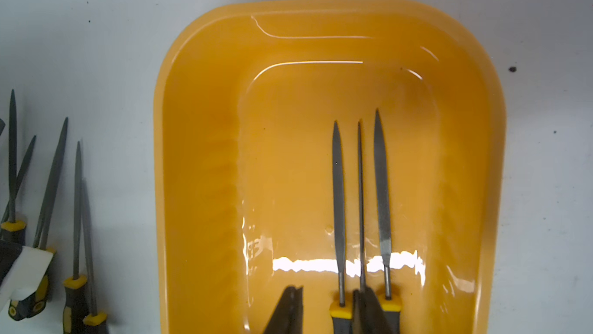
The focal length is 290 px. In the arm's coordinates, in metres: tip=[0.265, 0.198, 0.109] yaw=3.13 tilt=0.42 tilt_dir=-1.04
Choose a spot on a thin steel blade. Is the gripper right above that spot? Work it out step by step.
Thin steel blade: at (381, 171)
Spot straight below the gripper: (357, 200)
Offset right in the image: about 0.015 m
Offset up in the image: about 0.019 m
Image right, in the arm's axes = (cos(yaw), sin(yaw)) = (cos(3.13), sin(3.13)) = (-1.000, 0.012)
Image up, in the arm's axes = (-sin(yaw), cos(yaw)) = (-0.012, -1.000)
Move = offset right * image right + offset up * image up = 0.015 * (-1.000, 0.012) + 0.019 * (-0.012, -1.000) = (-0.015, -0.019) m
Goal = tip + move = (0.265, 0.198) + (-0.015, -0.019) = (0.250, 0.179) m
Length of the move = sqrt((-0.015)^2 + (-0.019)^2) = 0.024 m
Lined up (within 0.02 m)? 0.024 >= 0.02, so no
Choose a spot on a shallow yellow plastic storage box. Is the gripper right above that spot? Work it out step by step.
Shallow yellow plastic storage box: at (269, 70)
Spot straight below the gripper: (357, 200)
Offset right in the image: about -0.063 m
Offset up in the image: about 0.082 m
Image right, in the arm's axes = (cos(yaw), sin(yaw)) = (cos(3.13), sin(3.13)) = (-1.000, 0.012)
Image up, in the arm's axes = (-sin(yaw), cos(yaw)) = (-0.012, -1.000)
Move = offset right * image right + offset up * image up = -0.063 * (-1.000, 0.012) + 0.082 * (-0.012, -1.000) = (0.062, -0.083) m
Goal = tip + move = (0.265, 0.198) + (0.062, -0.083) = (0.327, 0.115) m
Length of the move = sqrt(0.062^2 + (-0.083)^2) = 0.104 m
Lined up (within 0.02 m)? 0.104 >= 0.02, so no
